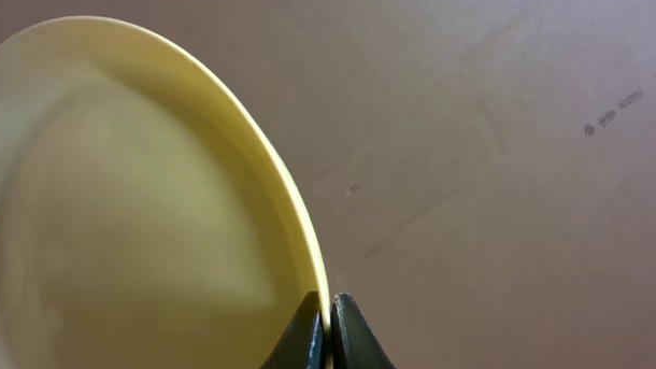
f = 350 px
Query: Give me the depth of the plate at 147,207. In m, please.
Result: 0.125
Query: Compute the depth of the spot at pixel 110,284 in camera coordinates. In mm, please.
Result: 130
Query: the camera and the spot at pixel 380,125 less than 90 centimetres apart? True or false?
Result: true
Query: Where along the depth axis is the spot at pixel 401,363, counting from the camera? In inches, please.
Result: 25.0
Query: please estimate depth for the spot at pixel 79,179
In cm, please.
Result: 13.4
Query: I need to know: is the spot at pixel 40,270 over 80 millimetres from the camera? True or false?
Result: true
